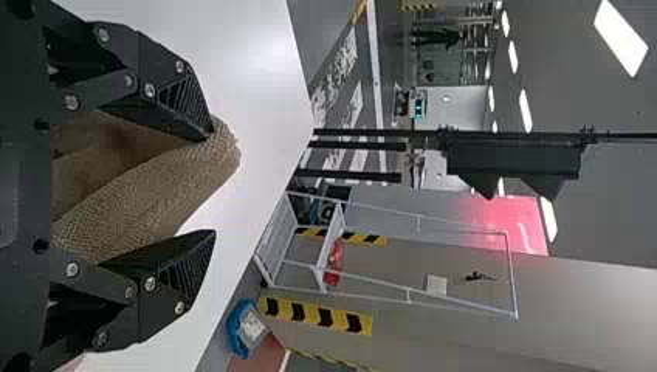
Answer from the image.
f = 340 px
Q1. Looking at this photo, is the spot at pixel (341, 309) or the spot at pixel (642, 230) farther from where the picture was taken? Tell me briefly.
A1. The spot at pixel (642, 230), by depth.

Q2. Which is the more faraway one, the spot at pixel (244, 141) or the spot at pixel (490, 161)? Tell me briefly.
A2. The spot at pixel (490, 161) is the more distant one.

Q3. camera to the spot at pixel (544, 245) distance pls
I need it in meters. Roughly is fine. Tell me briefly.
A3. That's 2.4 meters.

Q4. Please report the distance between the lens and the spot at pixel (600, 188). I need it in meters. Roughly is fine. Tell me briefly.
A4. Depth: 3.3 meters.

Q5. Work out how far the spot at pixel (571, 104) is from the camera's viewpoint. I need it in meters. Roughly is fine. Tell me briefly.
A5. 4.2 meters.

